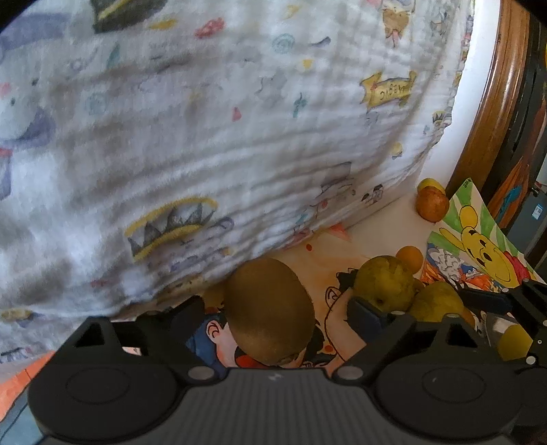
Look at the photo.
[request] For the brown kiwi-like fruit @ [268, 308], the stationary target, which direction must the white cartoon-print cloth @ [173, 141] be moved horizontally in the image?
[reply] right
[request] Is the brown kiwi-like fruit @ [268, 308] too wide relative to a 0.064 m gripper opening? Return a boolean.
[reply] false
[request] The white cartoon-print cloth @ [173, 141] doesn't move, so does the brown kiwi-like fruit @ [268, 308] have to travel farther from the camera or closer to the camera to get to it?
[reply] closer
[request] For the white cartoon-print cloth @ [173, 141] to reach the brown kiwi-like fruit @ [268, 308], which vertical direction in the image does it need to move?
[reply] down
